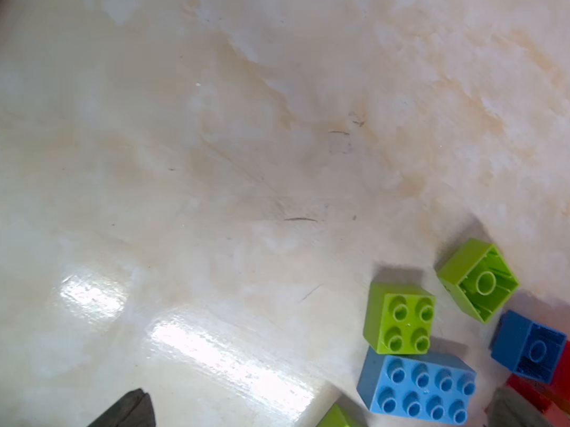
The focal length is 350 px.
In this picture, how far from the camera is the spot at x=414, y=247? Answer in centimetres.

20.5 cm, roughly.

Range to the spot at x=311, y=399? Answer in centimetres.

Depth: 20.3 cm.

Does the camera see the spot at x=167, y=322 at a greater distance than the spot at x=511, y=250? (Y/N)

N

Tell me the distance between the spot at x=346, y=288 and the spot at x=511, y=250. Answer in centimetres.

I get 11.5 cm.

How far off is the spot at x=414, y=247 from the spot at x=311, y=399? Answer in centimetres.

That's roughly 10.2 cm.

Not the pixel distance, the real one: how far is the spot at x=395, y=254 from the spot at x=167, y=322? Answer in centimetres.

Somewhere around 12.8 cm.

